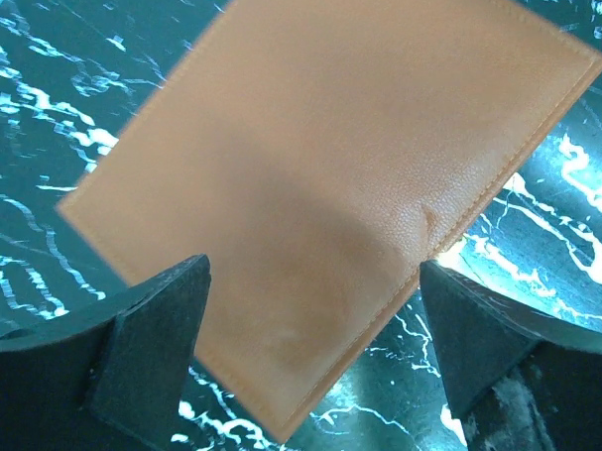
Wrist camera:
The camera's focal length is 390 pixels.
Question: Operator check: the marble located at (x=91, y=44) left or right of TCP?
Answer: Left.

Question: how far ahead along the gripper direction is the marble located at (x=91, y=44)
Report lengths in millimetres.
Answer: 238 millimetres.

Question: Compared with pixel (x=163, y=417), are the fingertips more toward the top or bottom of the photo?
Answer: Top.

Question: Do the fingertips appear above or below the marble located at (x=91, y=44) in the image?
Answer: Below.

